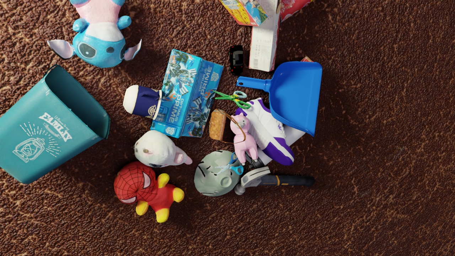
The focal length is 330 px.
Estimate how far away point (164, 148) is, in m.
0.90
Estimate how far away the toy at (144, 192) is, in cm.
98.0
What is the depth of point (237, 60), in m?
0.97
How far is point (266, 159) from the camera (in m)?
1.07
